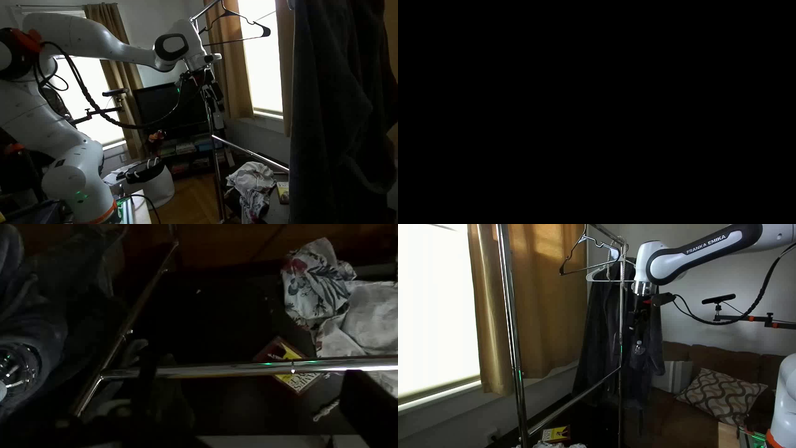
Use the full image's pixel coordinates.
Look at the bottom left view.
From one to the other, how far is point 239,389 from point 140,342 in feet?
1.248

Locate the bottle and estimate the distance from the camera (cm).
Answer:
[16,372], 36.6 cm

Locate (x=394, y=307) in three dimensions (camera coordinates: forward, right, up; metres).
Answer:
(0.802, 0.444, 0.065)

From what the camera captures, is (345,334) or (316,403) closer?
(345,334)

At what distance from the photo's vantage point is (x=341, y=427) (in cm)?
104.7

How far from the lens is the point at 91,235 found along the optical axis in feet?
2.184

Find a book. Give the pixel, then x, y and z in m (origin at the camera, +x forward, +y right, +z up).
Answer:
(297, 382), at (0.982, 0.277, -0.132)

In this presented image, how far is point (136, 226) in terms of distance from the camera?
1309mm

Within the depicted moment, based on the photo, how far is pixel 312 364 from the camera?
1.607 ft

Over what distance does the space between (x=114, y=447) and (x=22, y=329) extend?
339mm

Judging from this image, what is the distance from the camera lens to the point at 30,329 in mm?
403

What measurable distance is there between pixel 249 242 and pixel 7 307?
3.247 feet

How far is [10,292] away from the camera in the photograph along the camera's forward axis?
1.426ft

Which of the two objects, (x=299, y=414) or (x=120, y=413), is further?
(x=299, y=414)

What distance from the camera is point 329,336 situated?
2.793 ft

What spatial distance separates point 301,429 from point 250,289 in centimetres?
49.3

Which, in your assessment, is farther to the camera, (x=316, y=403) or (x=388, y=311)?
(x=316, y=403)

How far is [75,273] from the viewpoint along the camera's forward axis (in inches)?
23.81

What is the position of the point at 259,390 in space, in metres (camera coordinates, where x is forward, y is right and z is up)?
(1.023, 0.178, -0.162)
